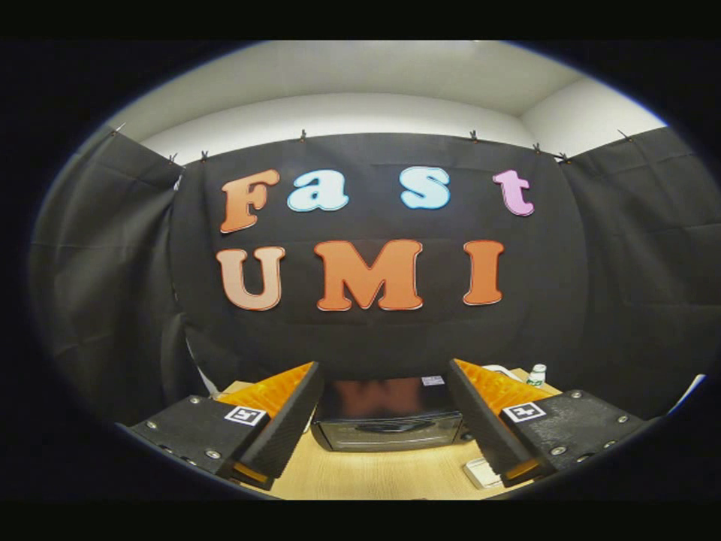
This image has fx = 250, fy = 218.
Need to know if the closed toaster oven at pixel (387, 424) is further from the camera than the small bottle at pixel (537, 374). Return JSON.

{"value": false}

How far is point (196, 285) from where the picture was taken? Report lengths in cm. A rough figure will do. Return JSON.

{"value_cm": 84}

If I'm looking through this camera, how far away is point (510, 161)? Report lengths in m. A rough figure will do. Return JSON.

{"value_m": 0.77}

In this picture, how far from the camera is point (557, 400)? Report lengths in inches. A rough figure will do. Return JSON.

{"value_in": 2}

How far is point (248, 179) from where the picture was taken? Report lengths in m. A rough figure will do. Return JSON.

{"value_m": 0.82}

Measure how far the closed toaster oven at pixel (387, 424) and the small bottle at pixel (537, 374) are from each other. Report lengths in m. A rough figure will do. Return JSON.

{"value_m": 0.45}

